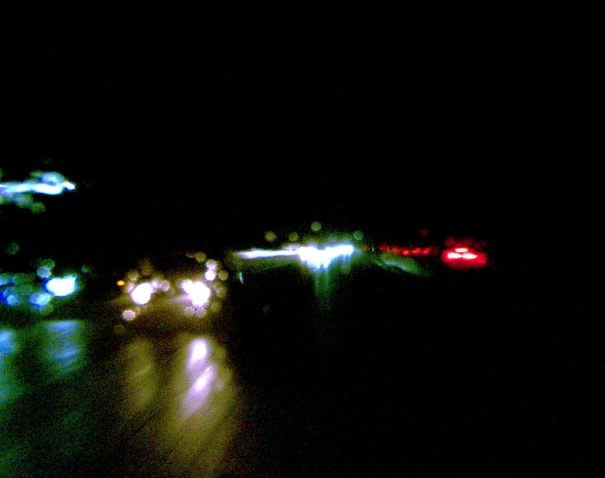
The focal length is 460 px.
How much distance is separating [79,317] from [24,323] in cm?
120

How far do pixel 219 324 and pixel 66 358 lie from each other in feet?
10.3

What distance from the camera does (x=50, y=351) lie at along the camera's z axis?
8368mm

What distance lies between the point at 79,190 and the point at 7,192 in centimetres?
171

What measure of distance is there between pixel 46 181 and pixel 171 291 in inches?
250

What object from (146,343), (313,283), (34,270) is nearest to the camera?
(146,343)

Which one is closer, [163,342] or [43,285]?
[163,342]

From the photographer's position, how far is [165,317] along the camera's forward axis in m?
9.50

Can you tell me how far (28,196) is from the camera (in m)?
12.3

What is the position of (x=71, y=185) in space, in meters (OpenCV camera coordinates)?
(-5.93, -1.36, 12.56)

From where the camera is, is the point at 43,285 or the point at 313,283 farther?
the point at 313,283

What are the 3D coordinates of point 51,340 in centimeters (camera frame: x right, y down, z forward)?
(-487, 199, 942)

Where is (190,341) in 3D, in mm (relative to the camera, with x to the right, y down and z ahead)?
(-2170, 2002, 9200)

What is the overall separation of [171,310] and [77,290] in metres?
4.02

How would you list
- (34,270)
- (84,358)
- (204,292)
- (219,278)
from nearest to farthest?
(84,358) → (204,292) → (219,278) → (34,270)

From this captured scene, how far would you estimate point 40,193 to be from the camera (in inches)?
484

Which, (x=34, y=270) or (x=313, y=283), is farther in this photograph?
(x=313, y=283)

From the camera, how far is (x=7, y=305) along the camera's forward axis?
40.0ft

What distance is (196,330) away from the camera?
9.73m

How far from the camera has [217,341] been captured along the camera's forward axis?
27.9 ft

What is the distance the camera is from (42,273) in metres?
12.0

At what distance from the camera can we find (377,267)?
3115cm

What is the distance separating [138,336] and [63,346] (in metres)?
1.26
